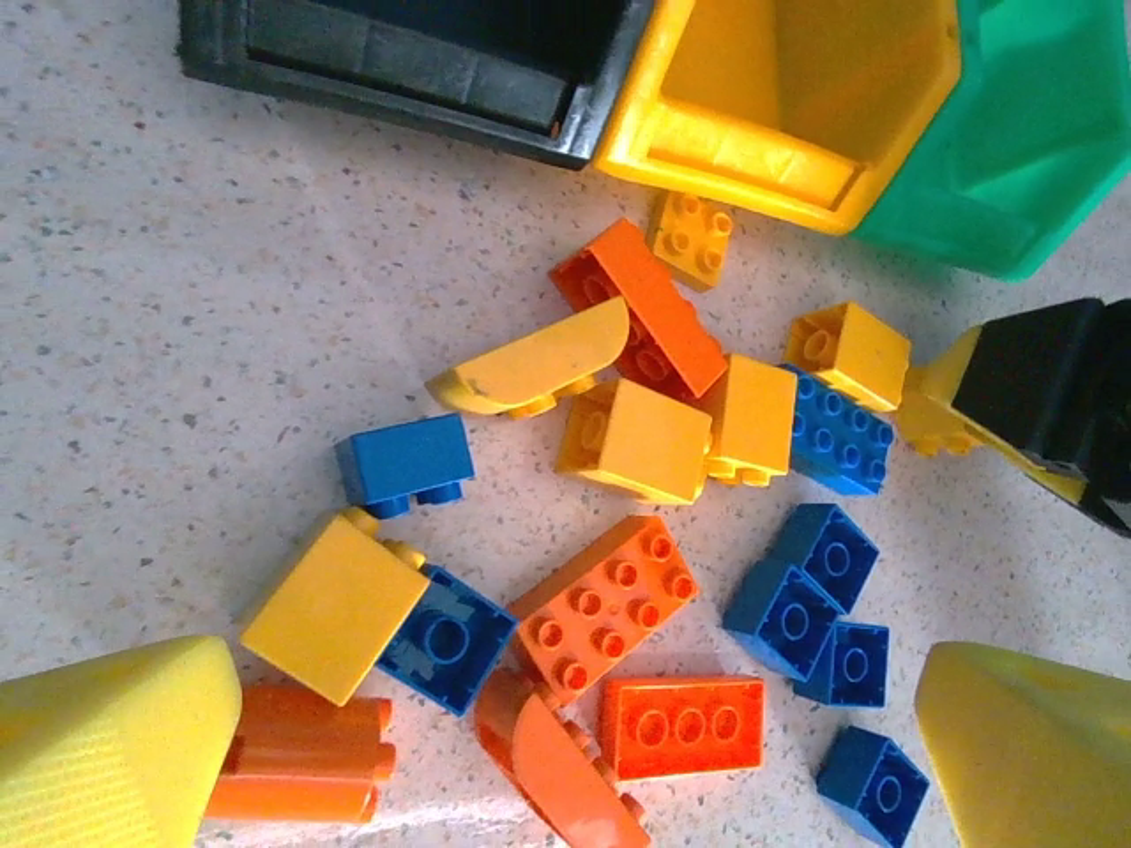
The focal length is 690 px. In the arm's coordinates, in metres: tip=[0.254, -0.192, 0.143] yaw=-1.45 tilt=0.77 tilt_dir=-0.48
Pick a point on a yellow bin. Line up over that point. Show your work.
Yellow bin: pixel (783, 110)
Where the gripper would land: (392, 598)
Offset right in the image ~ 0.169 m
Offset up in the image ~ 0.201 m
Image right, in the arm's axes = (cos(yaw), sin(yaw)) = (cos(-1.45), sin(-1.45)) = (0.121, -0.993)
Image up, in the arm's axes = (-sin(yaw), cos(yaw)) = (0.993, 0.121)
Move = offset right * image right + offset up * image up = 0.169 * (0.121, -0.993) + 0.201 * (0.993, 0.121) = (0.220, -0.143) m
Target = tip + move = (0.254, -0.192) + (0.220, -0.143) = (0.474, -0.335) m
Distance to move = sqrt(0.220**2 + (-0.143)**2) = 0.262 m
Already lined up (within 0.02 m)? 0.262 >= 0.02, so no
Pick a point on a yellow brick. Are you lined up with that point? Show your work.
Yellow brick: pixel (327, 619)
Where the gripper would land: (392, 598)
Offset right in the image ~ -0.016 m
Offset up in the image ~ -0.005 m
Image right, in the arm's axes = (cos(yaw), sin(yaw)) = (cos(-1.45), sin(-1.45)) = (0.121, -0.993)
Image up, in the arm's axes = (-sin(yaw), cos(yaw)) = (0.993, 0.121)
Move = offset right * image right + offset up * image up = -0.016 * (0.121, -0.993) + (-0.005) * (0.993, 0.121) = (-0.007, 0.015) m
Target = tip + move = (0.254, -0.192) + (-0.007, 0.015) = (0.247, -0.177) m
Distance to move = sqrt((-0.007)**2 + 0.015**2) = 0.017 m
Lined up (within 0.02 m)? 0.017 < 0.02, so yes
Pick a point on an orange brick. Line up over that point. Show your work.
Orange brick: pixel (587, 617)
Where the gripper would land: (392, 598)
Offset right in the image ~ 0.064 m
Offset up in the image ~ -0.010 m
Image right, in the arm's axes = (cos(yaw), sin(yaw)) = (cos(-1.45), sin(-1.45)) = (0.121, -0.993)
Image up, in the arm's axes = (-sin(yaw), cos(yaw)) = (0.993, 0.121)
Move = offset right * image right + offset up * image up = 0.064 * (0.121, -0.993) + (-0.010) * (0.993, 0.121) = (-0.002, -0.065) m
Target = tip + move = (0.254, -0.192) + (-0.002, -0.065) = (0.252, -0.257) m
Distance to move = sqrt((-0.002)**2 + (-0.065)**2) = 0.065 m
Already lined up (within 0.02 m)? 0.065 >= 0.02, so no
